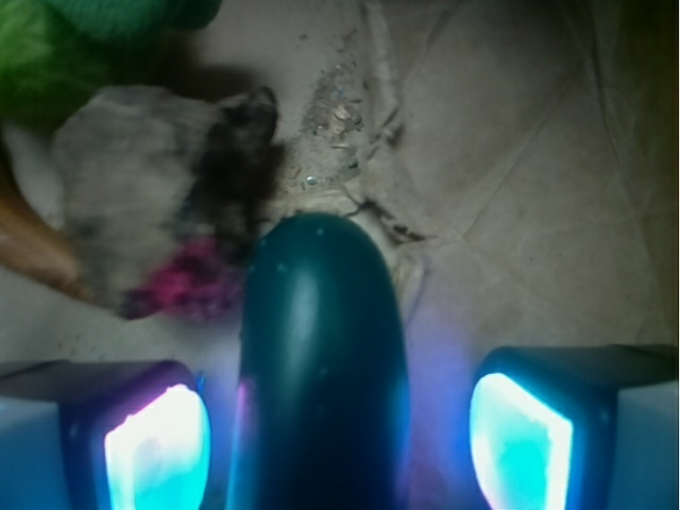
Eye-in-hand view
* **the lime-green plush toy located at <64, 48> distance to camera:** 1.8 inches
* **the plastic pickle located at <320, 360> depth from viewpoint:** 1.7 inches
* **the grey rock located at <138, 202> depth from viewpoint:** 1.7 inches
* **est. distance the lime-green plush toy located at <64, 48> to the grey rock located at <138, 202>:** 1.1 inches
* **pixel <449, 284> distance from lens:** 2.5 inches
* **pixel <412, 64> depth estimate:** 2.6 inches
